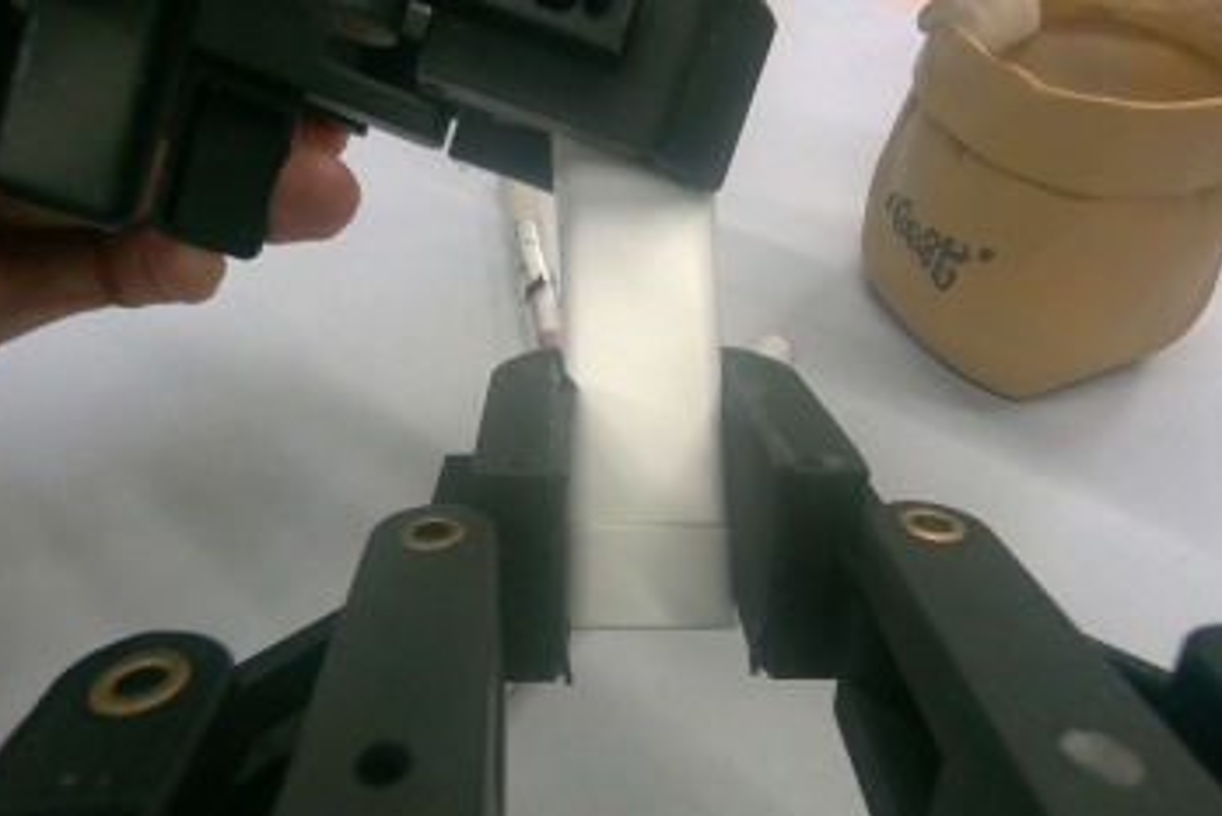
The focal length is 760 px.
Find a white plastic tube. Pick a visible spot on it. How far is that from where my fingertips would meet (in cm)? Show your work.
Where the fingertips would meet: at (643, 464), depth ≈ 11.2 cm
White plastic tube: at (649, 534), depth ≈ 8.9 cm
Forward = object depth - fingertip depth = 8.9 - 11.2 = -2.3 cm
Right of the fingertips ≈ -0.1 cm
Down from the fingertips ≈ 0.7 cm
Straight-line distance = √(forward² + right² + down²) = √((-2.3)² + (-0.1)² + 0.7²) = 2.4 cm
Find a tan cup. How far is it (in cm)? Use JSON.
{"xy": [1094, 148], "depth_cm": 14.1}
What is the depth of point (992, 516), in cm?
16.9
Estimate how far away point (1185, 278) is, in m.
0.16
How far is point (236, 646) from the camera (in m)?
0.17
